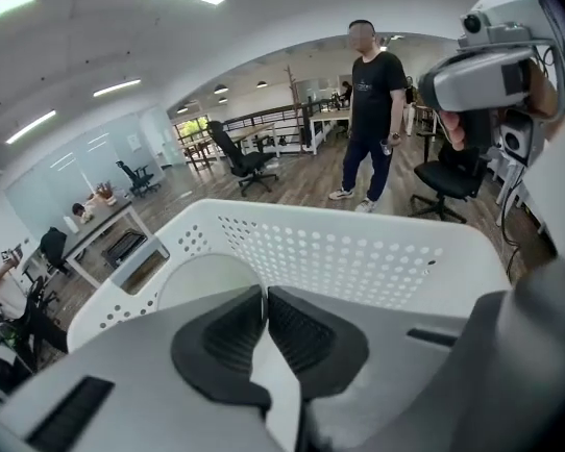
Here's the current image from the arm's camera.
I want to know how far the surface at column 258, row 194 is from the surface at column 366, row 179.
I get 1.56 meters.
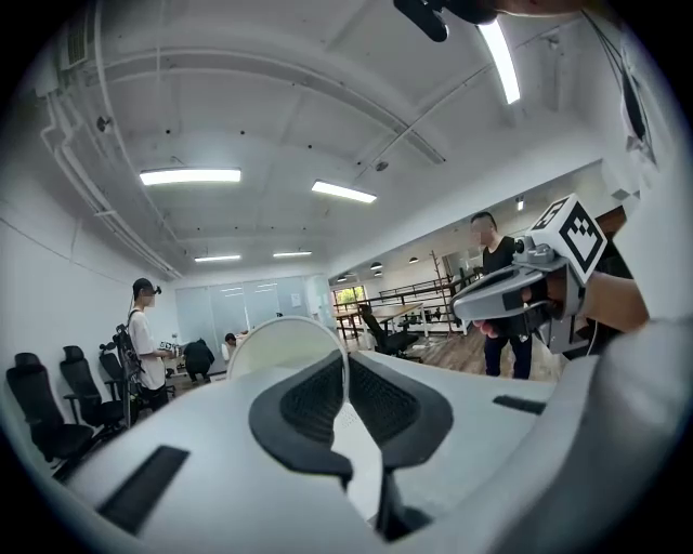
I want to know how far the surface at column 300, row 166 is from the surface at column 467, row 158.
I get 3.06 meters.
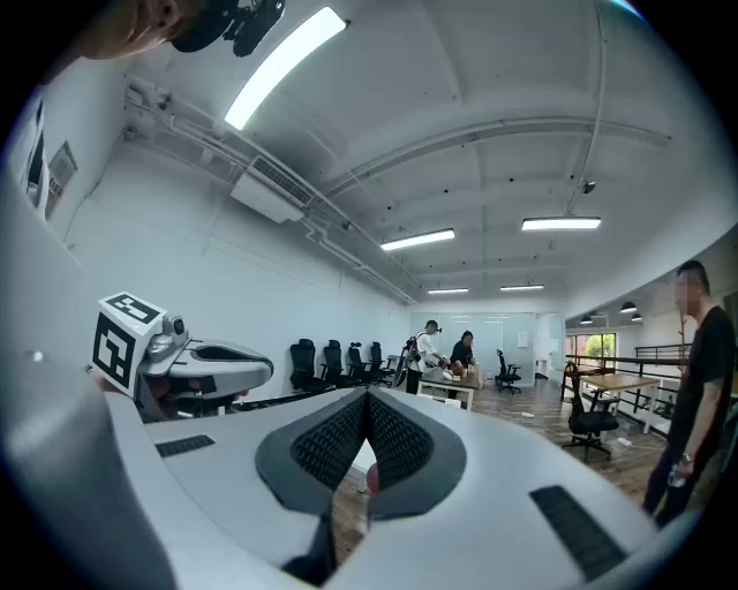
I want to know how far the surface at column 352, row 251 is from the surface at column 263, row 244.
I get 1.90 meters.
